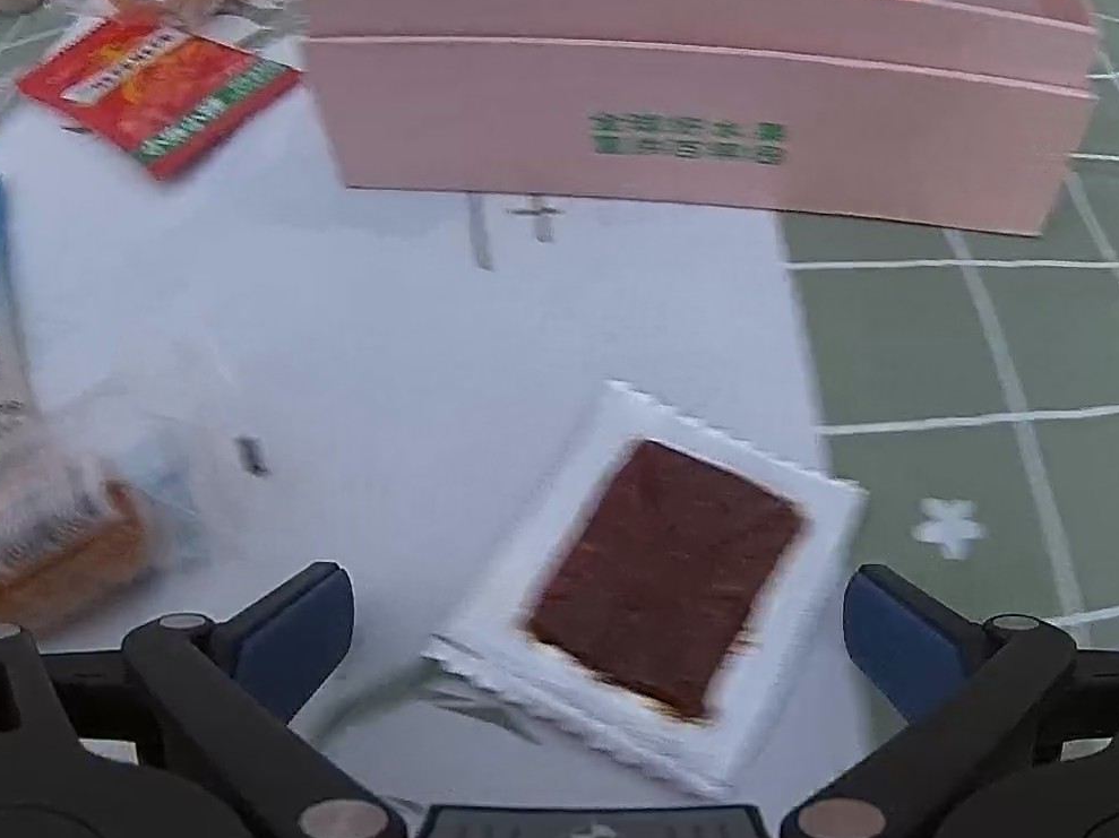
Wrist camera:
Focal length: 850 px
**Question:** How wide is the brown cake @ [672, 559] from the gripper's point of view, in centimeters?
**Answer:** 3.7 centimeters

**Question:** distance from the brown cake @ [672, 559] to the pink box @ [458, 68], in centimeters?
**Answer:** 12.3 centimeters

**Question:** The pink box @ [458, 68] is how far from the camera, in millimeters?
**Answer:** 193 millimeters

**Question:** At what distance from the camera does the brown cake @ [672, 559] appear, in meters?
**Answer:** 0.161 meters

